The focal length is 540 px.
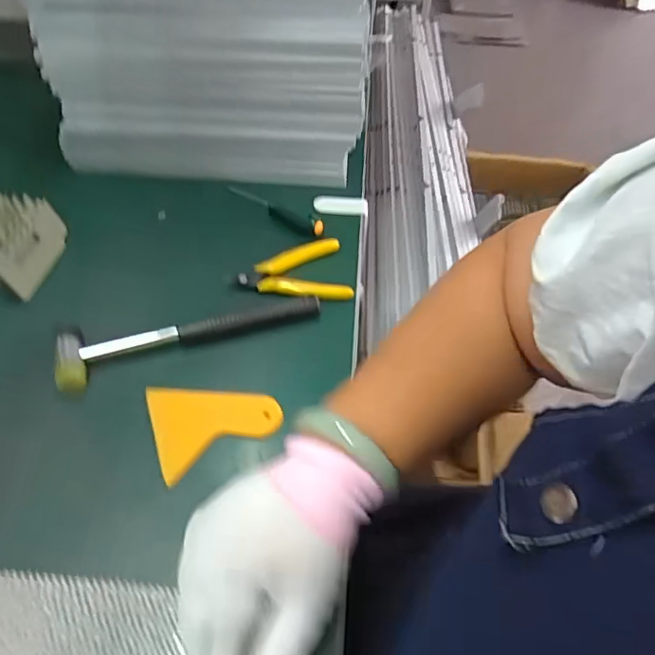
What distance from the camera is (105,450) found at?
0.55m

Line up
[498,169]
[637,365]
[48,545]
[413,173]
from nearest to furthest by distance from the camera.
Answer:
1. [637,365]
2. [48,545]
3. [413,173]
4. [498,169]

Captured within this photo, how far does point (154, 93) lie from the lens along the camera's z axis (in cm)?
56.1

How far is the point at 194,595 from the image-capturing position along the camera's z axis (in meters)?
0.29

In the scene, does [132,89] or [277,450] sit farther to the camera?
[132,89]

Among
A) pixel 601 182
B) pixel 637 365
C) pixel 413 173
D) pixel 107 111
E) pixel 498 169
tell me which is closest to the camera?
pixel 637 365

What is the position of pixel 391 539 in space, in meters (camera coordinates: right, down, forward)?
(0.052, 0.181, 0.467)

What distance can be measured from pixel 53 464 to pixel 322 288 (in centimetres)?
32.7

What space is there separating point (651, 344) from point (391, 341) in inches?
6.34

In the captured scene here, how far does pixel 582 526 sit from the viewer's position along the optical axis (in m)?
0.20

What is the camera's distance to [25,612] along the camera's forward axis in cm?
33.0

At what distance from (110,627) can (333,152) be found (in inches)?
19.62

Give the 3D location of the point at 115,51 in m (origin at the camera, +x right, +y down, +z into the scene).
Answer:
(-0.218, -0.281, 0.528)

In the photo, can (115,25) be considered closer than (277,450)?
No

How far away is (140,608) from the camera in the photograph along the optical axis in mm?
340

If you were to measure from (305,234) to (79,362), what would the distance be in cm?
26.7

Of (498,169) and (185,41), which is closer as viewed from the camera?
(185,41)

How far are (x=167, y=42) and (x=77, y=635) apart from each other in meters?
0.52

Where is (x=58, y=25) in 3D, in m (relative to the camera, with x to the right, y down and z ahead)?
(-0.268, -0.299, 0.508)

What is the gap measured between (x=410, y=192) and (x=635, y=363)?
2.291ft

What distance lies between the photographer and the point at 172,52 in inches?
20.85

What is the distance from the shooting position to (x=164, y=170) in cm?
62.6

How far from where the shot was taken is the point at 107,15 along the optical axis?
1.652ft
